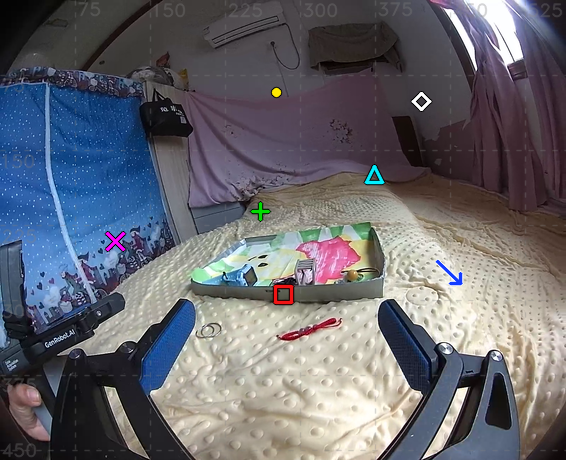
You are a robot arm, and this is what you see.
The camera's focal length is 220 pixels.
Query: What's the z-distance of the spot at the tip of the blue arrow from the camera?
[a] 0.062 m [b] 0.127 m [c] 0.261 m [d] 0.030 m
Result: [c]
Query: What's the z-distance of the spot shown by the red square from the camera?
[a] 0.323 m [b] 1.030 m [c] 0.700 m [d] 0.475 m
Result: [a]
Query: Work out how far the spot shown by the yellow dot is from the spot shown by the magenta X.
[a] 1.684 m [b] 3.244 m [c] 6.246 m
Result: [a]
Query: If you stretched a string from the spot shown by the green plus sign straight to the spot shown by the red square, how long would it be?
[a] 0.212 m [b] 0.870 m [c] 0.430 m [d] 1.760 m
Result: [b]
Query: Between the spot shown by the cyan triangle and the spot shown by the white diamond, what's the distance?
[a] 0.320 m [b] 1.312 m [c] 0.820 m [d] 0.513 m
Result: [c]
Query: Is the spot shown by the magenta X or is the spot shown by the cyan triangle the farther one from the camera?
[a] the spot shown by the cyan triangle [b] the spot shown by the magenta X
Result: [a]
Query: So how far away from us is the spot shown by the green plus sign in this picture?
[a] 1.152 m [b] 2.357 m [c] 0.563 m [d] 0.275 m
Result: [a]
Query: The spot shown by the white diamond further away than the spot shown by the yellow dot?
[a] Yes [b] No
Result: [b]
